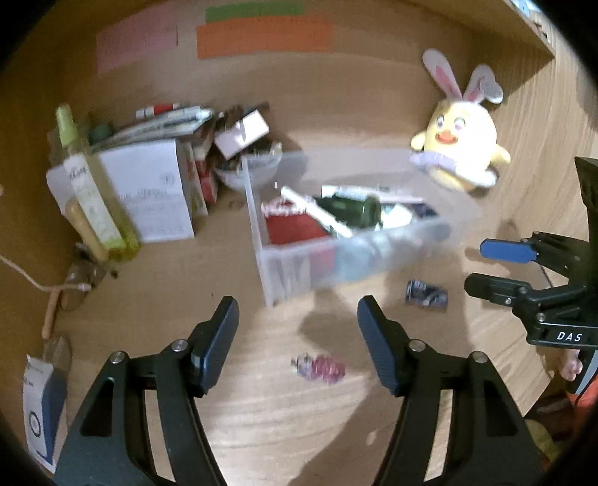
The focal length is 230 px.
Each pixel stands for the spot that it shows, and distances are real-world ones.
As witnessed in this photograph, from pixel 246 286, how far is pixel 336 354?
111 mm

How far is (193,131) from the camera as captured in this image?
21.2cm

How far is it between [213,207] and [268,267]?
200mm

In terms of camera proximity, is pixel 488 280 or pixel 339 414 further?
pixel 339 414

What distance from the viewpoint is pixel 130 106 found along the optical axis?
0.809 feet

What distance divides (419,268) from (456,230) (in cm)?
6.3

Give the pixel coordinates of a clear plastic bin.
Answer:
(284, 269)

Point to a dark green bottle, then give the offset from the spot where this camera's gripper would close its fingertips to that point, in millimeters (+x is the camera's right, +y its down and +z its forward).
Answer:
[350, 213], offset (58, -66, 117)

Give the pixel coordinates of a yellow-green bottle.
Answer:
[93, 197]

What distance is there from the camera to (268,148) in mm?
323

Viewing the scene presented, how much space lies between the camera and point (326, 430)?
0.428 feet

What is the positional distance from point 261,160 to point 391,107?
0.926ft

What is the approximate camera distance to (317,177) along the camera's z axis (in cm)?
30.4

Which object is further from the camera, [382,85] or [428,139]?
[428,139]

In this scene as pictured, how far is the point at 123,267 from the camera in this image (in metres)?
0.237

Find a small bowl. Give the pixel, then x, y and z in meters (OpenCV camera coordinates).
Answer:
(234, 179), at (-0.087, -0.085, 0.296)

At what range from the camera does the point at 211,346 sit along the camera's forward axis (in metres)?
0.073

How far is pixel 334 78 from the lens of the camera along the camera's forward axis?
30.4 cm

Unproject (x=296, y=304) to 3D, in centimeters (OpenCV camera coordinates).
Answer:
(-0.2, 5.9, 21.4)

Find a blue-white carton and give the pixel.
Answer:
[42,408]

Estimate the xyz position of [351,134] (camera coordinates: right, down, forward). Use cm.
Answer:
(9.8, -19.9, 38.4)

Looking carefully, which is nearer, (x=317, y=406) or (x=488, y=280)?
(x=488, y=280)

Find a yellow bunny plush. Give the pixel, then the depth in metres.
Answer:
[461, 149], 0.286 metres
